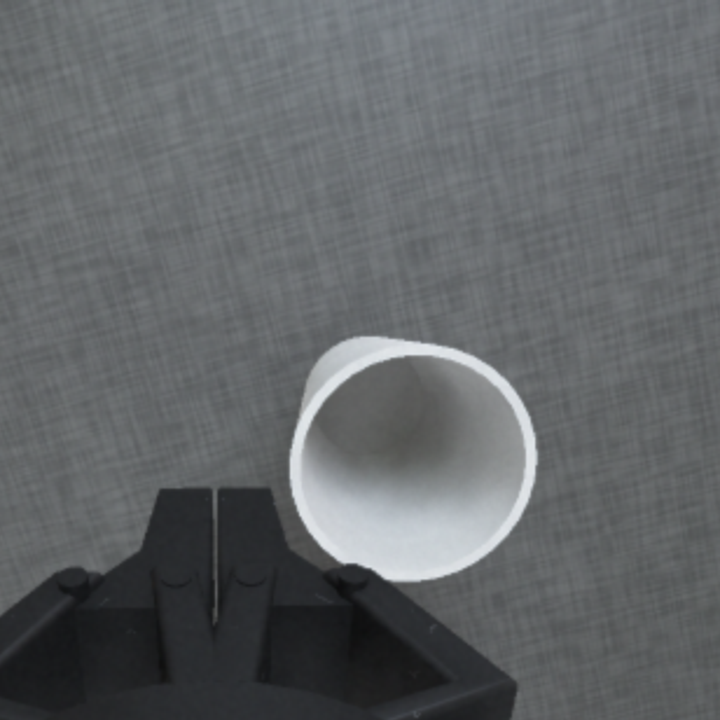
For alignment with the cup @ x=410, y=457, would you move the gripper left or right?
right
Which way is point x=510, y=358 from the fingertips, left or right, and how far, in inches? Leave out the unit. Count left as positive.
-4.6
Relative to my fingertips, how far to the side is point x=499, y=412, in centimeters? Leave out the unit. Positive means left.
-8.6
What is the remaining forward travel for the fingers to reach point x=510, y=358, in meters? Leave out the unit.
0.188
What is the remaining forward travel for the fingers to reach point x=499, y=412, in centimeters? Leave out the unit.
10.6
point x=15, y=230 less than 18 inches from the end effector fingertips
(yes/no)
yes
